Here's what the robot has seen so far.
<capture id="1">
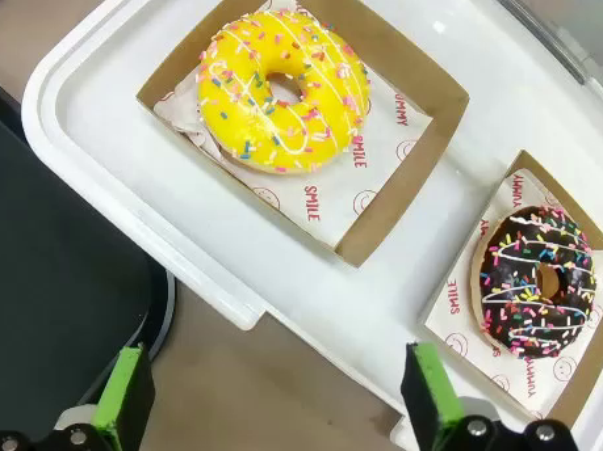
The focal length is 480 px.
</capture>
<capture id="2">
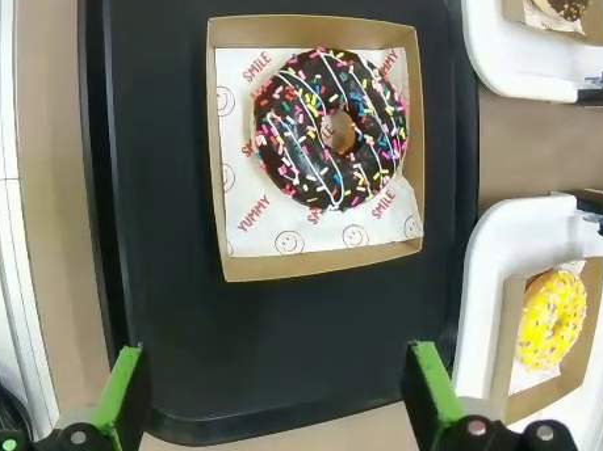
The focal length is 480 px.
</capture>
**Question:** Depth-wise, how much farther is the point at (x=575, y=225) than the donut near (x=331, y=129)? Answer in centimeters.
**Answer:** 14.8

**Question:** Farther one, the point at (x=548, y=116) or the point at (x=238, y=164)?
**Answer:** point at (x=548, y=116)

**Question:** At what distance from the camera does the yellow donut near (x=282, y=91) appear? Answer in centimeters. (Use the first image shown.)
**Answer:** 25.3

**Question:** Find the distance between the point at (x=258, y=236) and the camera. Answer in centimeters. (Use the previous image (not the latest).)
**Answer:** 25.1

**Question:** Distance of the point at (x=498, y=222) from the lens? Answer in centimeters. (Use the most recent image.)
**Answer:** 34.0

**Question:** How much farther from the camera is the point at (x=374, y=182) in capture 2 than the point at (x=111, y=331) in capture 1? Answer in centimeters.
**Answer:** 3.9

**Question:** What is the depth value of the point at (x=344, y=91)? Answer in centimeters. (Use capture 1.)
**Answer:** 23.9

